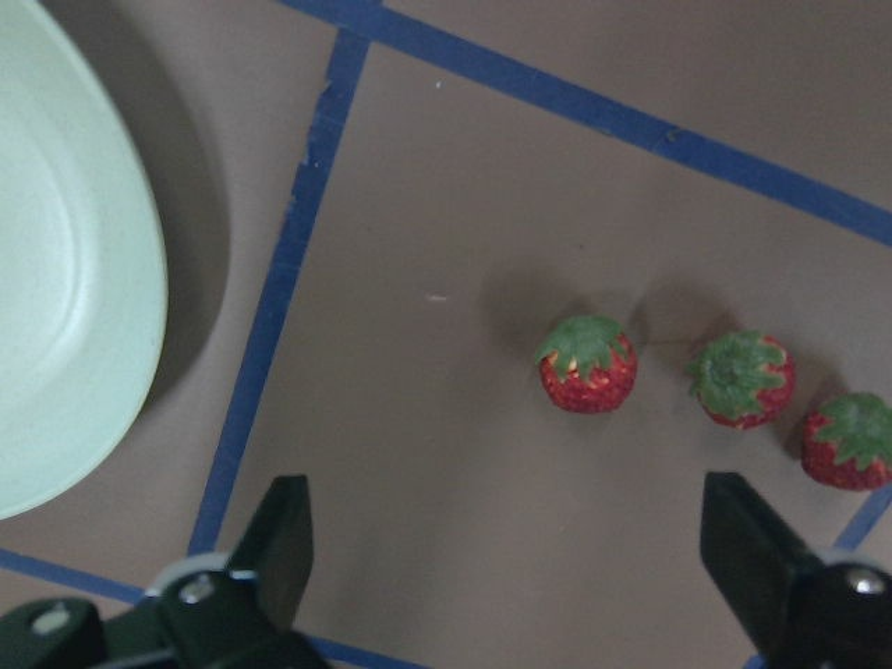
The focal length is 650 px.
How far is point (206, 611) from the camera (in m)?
0.095
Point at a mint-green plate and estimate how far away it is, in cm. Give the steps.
Position in the image: (81, 247)
Edges: (83, 60), (83, 477)
Size in pixels = 477 - 60 = 417 px
Real size ≈ 12.7 cm
Depth = focal length * real size / size in pixels = 650 * 12.7 / 417 = 19.8 cm
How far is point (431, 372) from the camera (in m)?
0.229
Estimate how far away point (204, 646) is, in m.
0.084
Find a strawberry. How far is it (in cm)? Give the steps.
Position in the image: (587, 358)
Edges: (538, 363), (636, 363)
Size in pixels = 636 - 538 = 98 px
Real size ≈ 3.0 cm
Depth = focal length * real size / size in pixels = 650 * 3.0 / 98 = 19.9 cm
